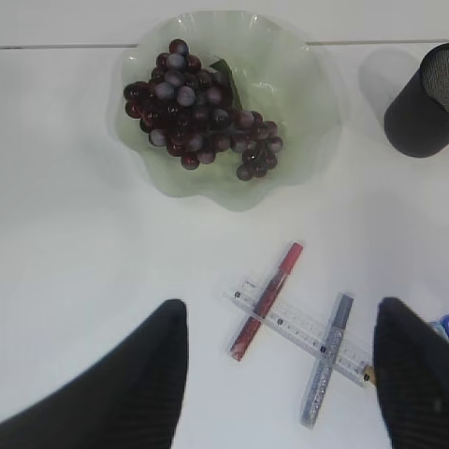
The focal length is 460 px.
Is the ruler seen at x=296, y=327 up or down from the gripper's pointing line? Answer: down
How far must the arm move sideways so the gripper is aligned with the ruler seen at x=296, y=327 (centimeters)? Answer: right 1.9
